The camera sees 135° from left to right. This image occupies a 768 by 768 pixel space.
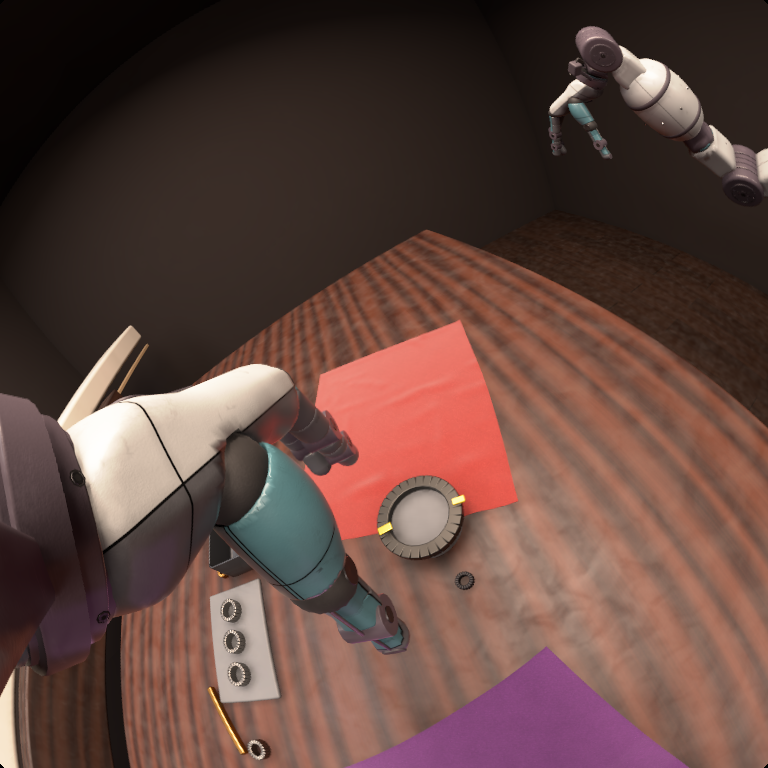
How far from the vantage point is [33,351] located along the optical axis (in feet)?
4.586

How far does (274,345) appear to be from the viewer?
0.987m

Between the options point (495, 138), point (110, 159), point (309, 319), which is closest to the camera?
point (309, 319)

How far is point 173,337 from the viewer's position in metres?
2.036

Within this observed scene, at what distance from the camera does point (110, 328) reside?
1.797 metres

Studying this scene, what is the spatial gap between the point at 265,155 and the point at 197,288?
99.7 centimetres

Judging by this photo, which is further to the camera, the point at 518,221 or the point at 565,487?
the point at 518,221

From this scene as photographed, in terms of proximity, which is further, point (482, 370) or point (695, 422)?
point (482, 370)

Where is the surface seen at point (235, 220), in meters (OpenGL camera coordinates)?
(-0.957, 1.054, -1.767)

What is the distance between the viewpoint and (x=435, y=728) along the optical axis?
0.661 ft

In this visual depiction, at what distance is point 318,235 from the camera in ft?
6.584

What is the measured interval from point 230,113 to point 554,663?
250.9 centimetres

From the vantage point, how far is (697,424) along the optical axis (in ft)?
0.926

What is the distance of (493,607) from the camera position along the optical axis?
0.284m

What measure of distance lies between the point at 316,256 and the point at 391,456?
1.932 meters

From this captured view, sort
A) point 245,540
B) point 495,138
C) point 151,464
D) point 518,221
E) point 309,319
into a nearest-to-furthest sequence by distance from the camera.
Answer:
point 151,464
point 245,540
point 309,319
point 495,138
point 518,221

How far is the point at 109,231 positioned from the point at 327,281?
5.394 feet

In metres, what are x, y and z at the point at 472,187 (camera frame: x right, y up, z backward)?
(0.671, 1.489, -2.097)

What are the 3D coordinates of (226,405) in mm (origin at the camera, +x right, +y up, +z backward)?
(-50, -7, -94)

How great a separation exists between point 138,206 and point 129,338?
2.986ft

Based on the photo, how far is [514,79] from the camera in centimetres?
159.9

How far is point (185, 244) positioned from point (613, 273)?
8.865 feet

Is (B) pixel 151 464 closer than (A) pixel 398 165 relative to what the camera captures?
Yes
